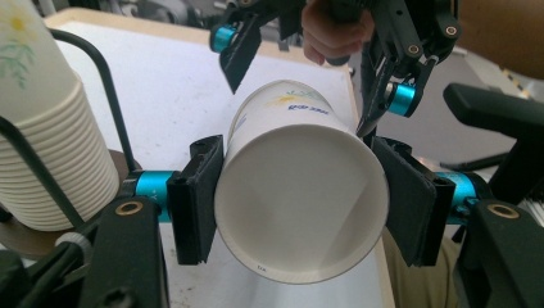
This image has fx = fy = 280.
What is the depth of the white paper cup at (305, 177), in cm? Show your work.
True size ~ 5.2 cm
Endpoints: (228, 247), (353, 134)
Size in the image = sqrt((353 - 228)**2 + (247 - 134)**2) = 169 px
Depth = focal length * true size / size in the image = 280 * 5.2 / 169 = 8.6 cm
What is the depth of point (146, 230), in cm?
6.1
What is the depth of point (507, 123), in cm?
34.0
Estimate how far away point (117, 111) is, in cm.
20.2
